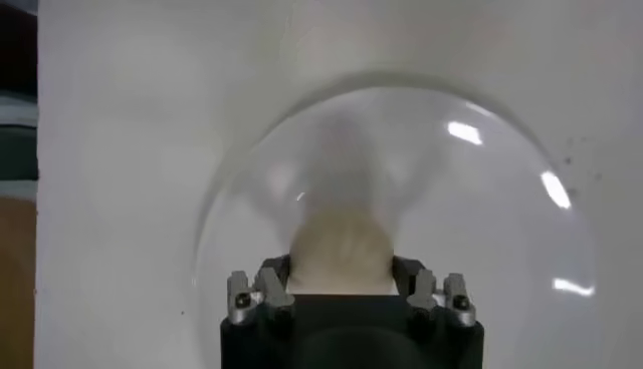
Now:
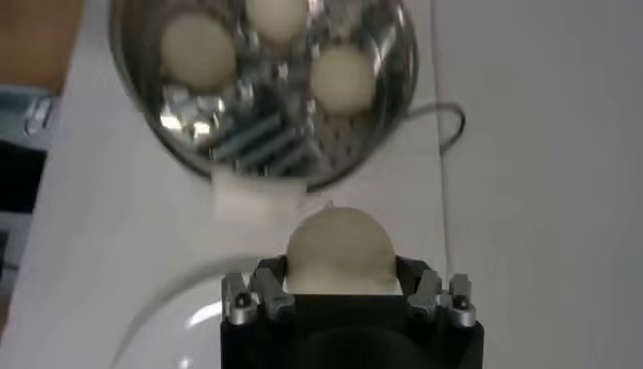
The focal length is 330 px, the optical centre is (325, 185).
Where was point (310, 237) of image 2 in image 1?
moved
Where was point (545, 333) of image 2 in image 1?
out of view
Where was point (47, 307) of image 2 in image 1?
[83, 142]
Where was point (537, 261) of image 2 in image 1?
out of view
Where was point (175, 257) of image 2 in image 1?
[255, 67]
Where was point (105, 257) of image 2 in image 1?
[152, 68]
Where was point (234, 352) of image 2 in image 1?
on the gripper
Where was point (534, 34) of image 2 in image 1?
out of view
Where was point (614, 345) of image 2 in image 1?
out of view
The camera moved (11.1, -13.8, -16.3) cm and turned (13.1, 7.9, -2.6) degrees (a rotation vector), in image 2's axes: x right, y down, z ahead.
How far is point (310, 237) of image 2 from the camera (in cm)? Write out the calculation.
In image 1: it moved, so can't triangulate
Depth by eye ≈ 22.1 cm
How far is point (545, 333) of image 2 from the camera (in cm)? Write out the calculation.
In image 1: out of view, so can't triangulate
Depth by eye ≈ 50.7 cm
